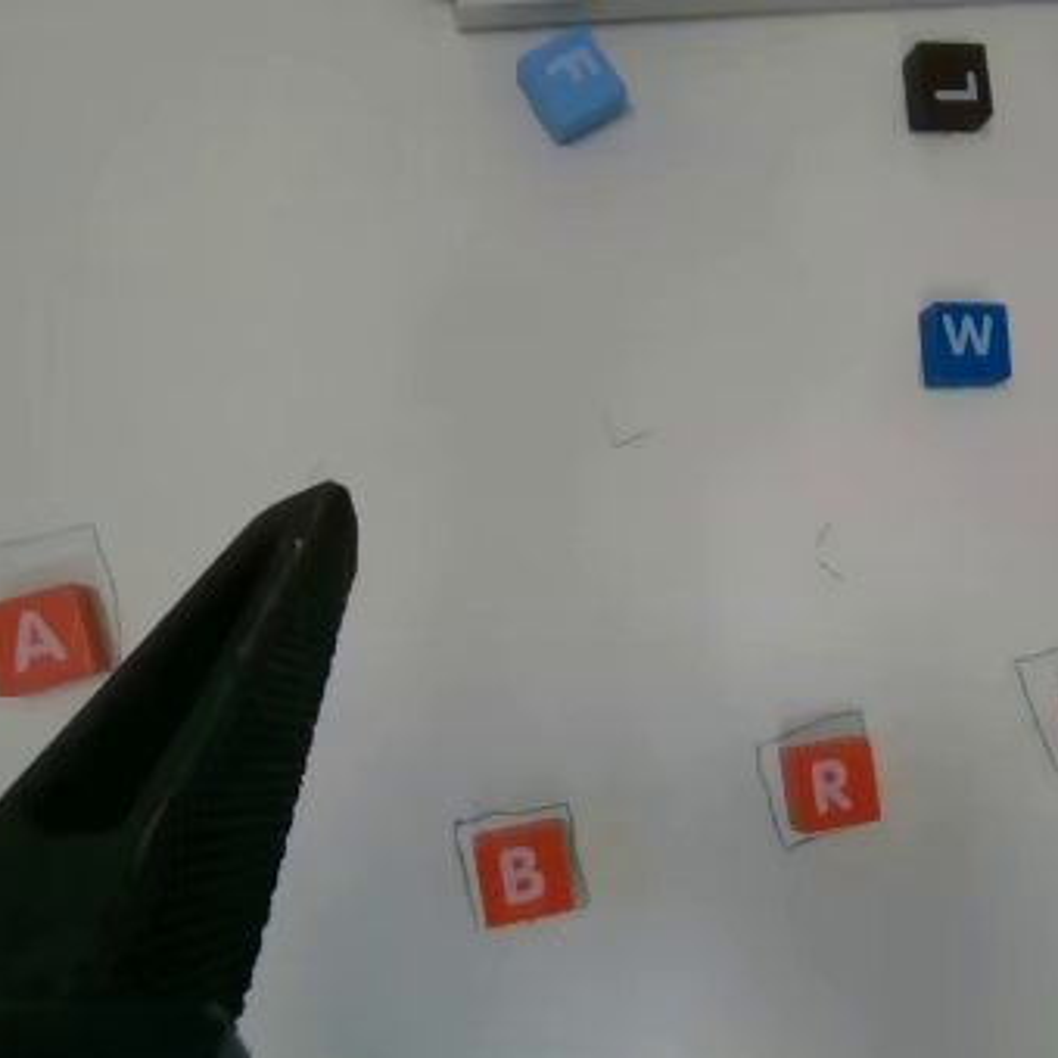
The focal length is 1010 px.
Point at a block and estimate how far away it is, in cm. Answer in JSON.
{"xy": [38, 627], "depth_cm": 31.2}
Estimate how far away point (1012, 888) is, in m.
0.371
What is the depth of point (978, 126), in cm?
39.6
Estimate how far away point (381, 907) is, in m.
0.334
